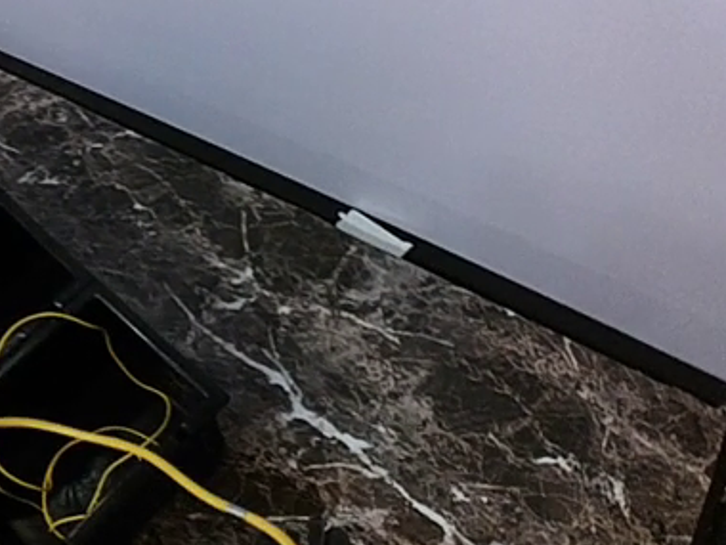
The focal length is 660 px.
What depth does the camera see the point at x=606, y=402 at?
Roughly 43.7cm from the viewpoint.
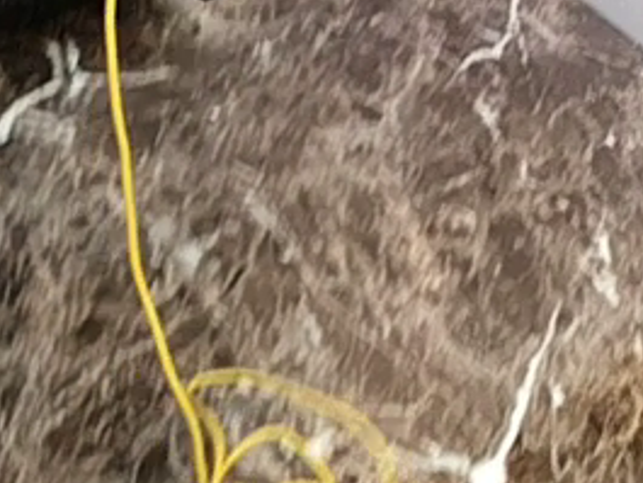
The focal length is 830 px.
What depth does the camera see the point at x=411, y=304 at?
Roughly 32.1cm from the viewpoint.
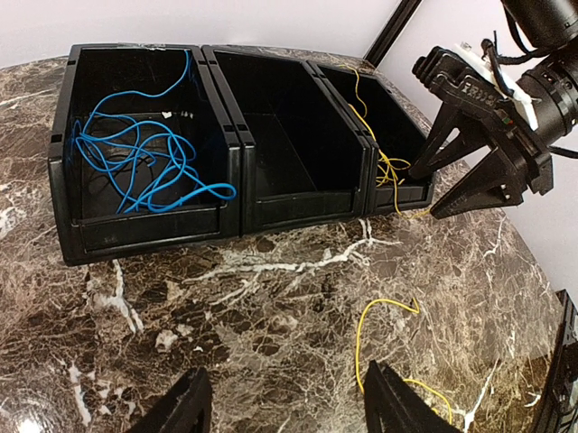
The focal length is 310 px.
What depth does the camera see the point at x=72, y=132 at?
Roughly 18.3cm from the viewpoint.
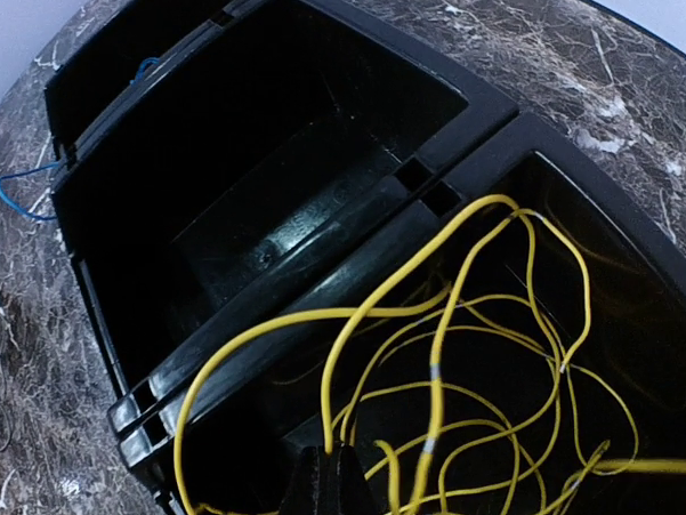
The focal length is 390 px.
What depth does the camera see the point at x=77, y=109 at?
Roughly 21.7cm from the viewpoint.
